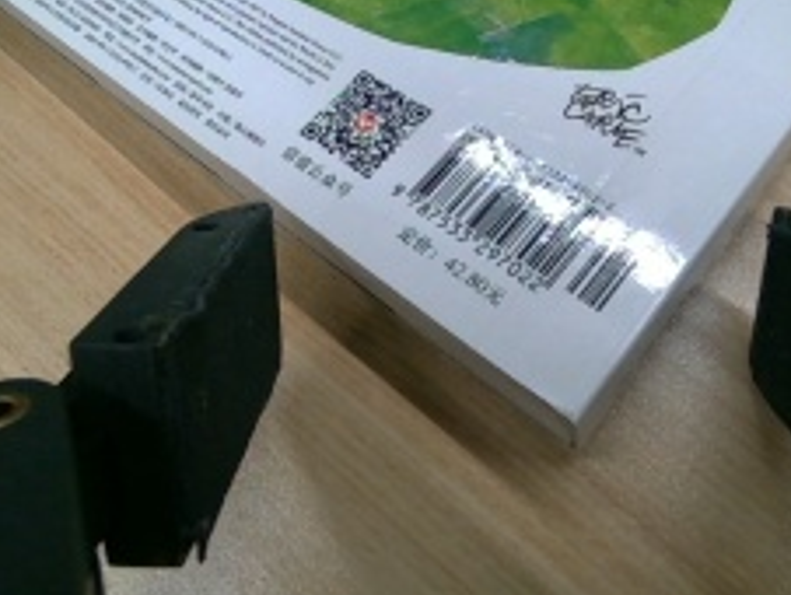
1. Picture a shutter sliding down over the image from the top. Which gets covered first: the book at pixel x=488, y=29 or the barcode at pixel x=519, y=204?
the book
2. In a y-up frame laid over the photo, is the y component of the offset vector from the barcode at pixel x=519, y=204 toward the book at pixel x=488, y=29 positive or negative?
positive
